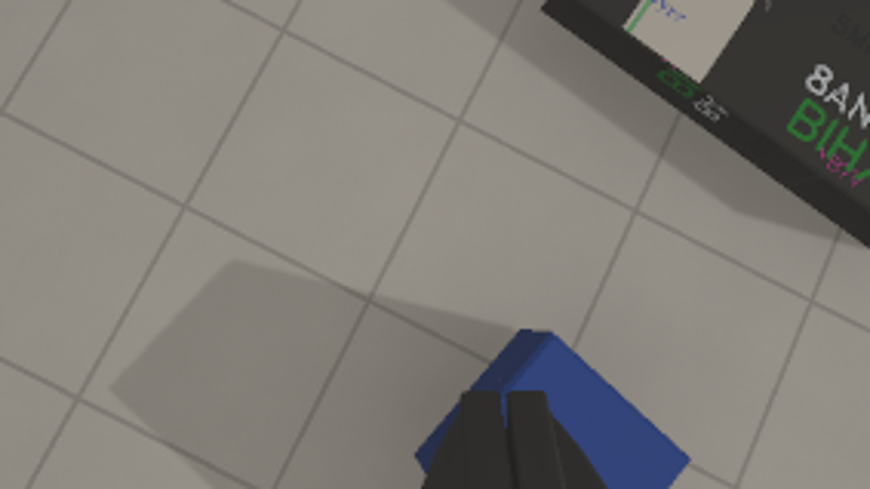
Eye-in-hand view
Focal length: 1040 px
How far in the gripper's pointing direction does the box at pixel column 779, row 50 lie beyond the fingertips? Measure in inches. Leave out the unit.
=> 4.9
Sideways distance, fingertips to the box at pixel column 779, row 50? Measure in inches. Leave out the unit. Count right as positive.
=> 2.9
